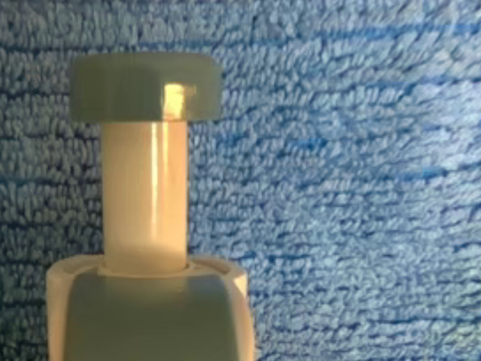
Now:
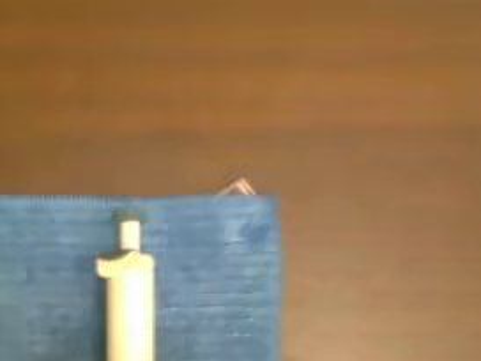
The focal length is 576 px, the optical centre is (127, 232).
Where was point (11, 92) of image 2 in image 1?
out of view
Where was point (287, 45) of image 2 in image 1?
out of view
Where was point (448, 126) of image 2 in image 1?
out of view
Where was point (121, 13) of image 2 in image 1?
out of view
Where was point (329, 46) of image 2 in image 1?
out of view
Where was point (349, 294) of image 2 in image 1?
out of view
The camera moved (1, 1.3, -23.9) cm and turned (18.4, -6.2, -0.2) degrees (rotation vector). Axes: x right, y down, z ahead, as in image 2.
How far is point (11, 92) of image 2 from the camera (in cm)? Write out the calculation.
Same point in image 1: out of view, so can't triangulate
Depth by eye ≈ 36.0 cm
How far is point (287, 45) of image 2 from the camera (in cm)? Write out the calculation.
Same point in image 1: out of view, so can't triangulate
Depth by eye ≈ 36.0 cm
